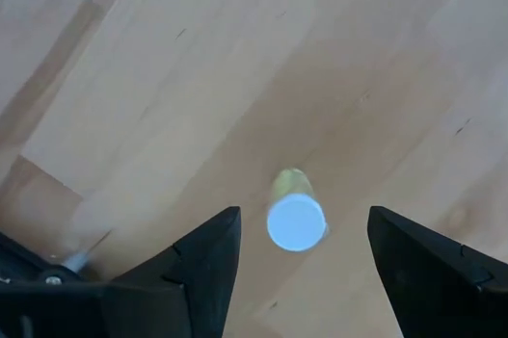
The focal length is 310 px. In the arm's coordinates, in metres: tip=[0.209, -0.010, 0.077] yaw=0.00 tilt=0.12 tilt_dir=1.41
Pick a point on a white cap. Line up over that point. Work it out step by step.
White cap: pixel (296, 218)
Spot straight below the gripper: (294, 189)
Offset right in the picture ≈ 0.001 m
Offset up in the picture ≈ -0.012 m
Picture right, in the arm's axes = (cos(yaw), sin(yaw)) = (cos(0.00), sin(0.00)) = (1.000, 0.000)
Picture up, in the arm's axes = (-sin(yaw), cos(yaw)) = (0.000, 1.000)
Move = offset right × picture right + offset up × picture up = 0.001 × (1.000, 0.000) + (-0.012) × (0.000, 1.000) = (0.001, -0.012) m
Goal = tip + move = (0.209, -0.010) + (0.001, -0.012) = (0.210, -0.022) m
Length of the move = √(0.001² + (-0.012)²) = 0.012 m
Already lined up (within 0.02 m)? 0.012 < 0.02, so yes
